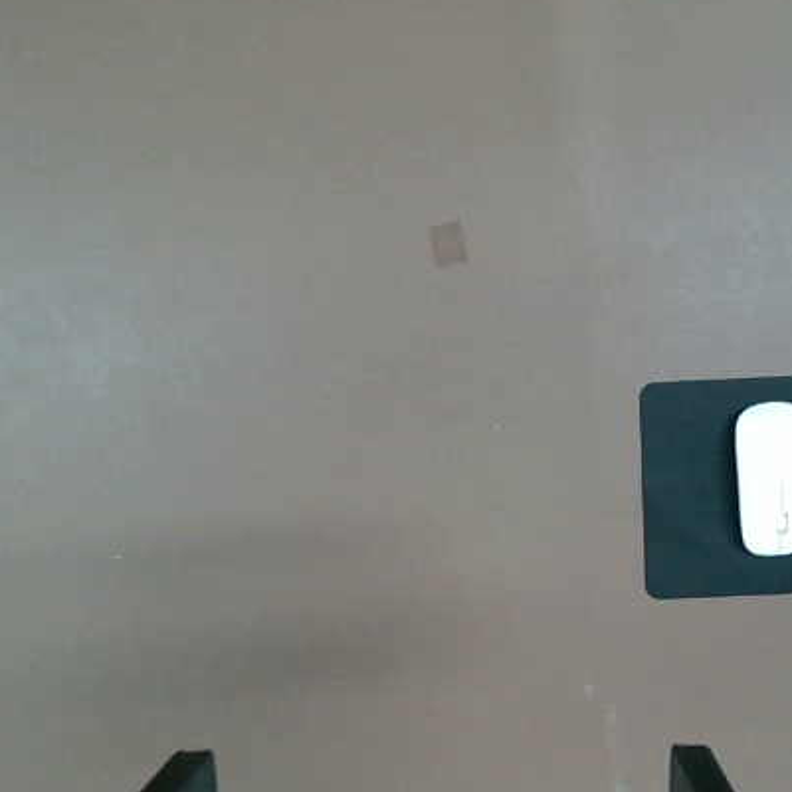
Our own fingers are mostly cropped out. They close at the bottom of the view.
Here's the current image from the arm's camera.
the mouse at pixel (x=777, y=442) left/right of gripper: Right.
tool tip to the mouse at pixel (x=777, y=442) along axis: 389 millimeters.
